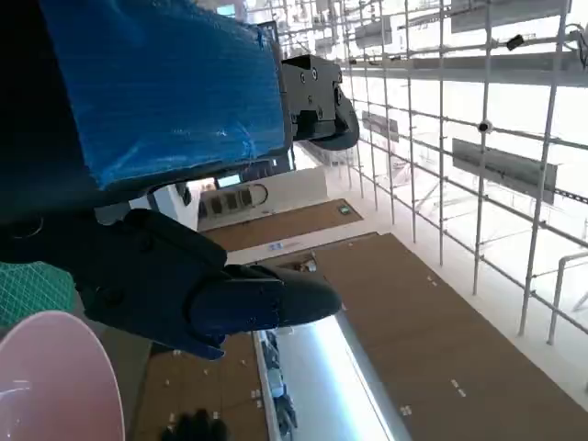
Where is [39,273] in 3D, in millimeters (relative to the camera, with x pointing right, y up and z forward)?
(-321, -64, 452)

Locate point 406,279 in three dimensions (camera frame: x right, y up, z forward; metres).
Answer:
(1.038, -0.520, 3.285)

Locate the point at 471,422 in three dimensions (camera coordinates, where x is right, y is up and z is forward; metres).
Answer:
(1.028, -1.146, 2.050)

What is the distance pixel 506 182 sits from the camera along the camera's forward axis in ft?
9.73

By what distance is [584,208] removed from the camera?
2499 mm

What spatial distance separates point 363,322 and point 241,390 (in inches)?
42.22

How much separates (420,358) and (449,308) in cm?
61.4

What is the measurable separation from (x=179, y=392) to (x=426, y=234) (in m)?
2.97

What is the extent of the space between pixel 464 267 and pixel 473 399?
1.54 meters

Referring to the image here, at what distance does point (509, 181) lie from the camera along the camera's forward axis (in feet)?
9.62

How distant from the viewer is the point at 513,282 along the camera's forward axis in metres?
3.12

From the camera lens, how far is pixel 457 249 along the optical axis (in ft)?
12.04

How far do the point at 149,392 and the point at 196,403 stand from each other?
1.181 feet

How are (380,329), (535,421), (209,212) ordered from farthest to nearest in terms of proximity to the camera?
1. (209,212)
2. (380,329)
3. (535,421)

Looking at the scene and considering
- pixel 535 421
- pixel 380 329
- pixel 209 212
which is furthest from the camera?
pixel 209 212

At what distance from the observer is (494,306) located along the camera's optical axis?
9.828 feet

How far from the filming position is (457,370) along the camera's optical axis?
235.4 cm

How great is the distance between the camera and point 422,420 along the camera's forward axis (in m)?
2.10

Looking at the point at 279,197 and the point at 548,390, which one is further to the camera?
the point at 279,197

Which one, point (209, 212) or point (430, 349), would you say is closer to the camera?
point (430, 349)

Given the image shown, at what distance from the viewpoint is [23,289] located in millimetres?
414

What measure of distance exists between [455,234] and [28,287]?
390.8cm

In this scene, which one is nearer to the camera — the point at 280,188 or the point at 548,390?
the point at 548,390
